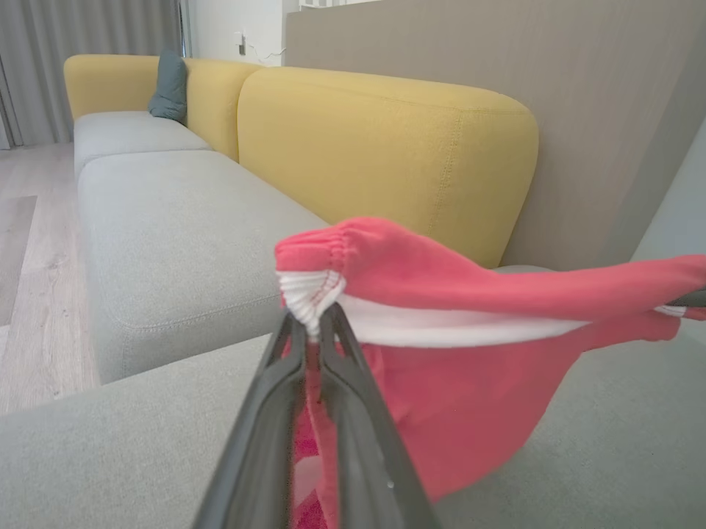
* **the spot at pixel (301, 261) observed depth:** 9.1 centimetres
* **true distance the spot at pixel (50, 104) to the spot at pixel (426, 179):** 337.6 centimetres
* **Euclidean the spot at pixel (301, 261)–the spot at pixel (132, 59):** 280.8 centimetres
* **dist the spot at pixel (309, 92) to the spot at pixel (71, 334):** 96.8 centimetres
